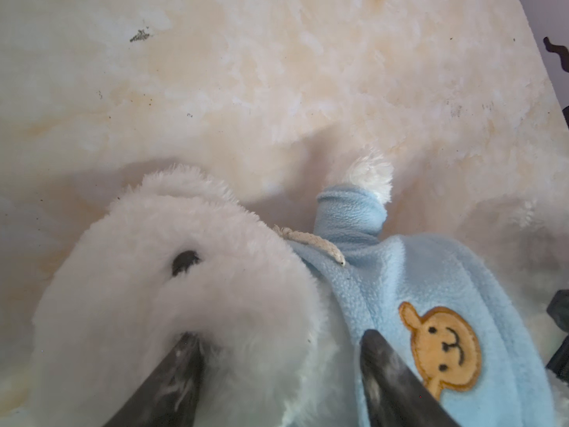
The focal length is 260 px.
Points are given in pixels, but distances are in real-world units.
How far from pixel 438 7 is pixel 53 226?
0.440m

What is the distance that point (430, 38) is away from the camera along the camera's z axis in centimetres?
30.4

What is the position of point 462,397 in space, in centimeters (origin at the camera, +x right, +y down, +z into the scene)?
(7.9, 7.6, 12.4)

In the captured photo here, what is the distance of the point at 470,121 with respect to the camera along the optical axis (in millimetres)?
317

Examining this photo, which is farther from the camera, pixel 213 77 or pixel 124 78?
pixel 213 77

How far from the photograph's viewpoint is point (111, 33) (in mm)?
165

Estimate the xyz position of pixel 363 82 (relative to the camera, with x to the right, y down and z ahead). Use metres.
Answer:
(0.076, -0.120, 0.252)

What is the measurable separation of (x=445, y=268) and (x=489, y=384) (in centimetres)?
4.9

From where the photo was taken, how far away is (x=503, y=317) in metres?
0.135

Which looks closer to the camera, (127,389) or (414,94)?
(127,389)

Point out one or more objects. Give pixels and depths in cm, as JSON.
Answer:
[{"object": "light blue shirt", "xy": [407, 275], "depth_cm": 13.7}, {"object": "sleeve", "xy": [346, 214], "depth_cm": 17.0}]

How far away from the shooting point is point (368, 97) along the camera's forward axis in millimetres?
252

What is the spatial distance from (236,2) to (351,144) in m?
0.146

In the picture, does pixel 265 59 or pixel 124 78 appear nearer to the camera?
pixel 124 78

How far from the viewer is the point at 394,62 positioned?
27.4 centimetres

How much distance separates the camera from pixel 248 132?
198mm

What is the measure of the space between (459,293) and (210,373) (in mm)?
121

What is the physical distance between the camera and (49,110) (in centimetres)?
14.8
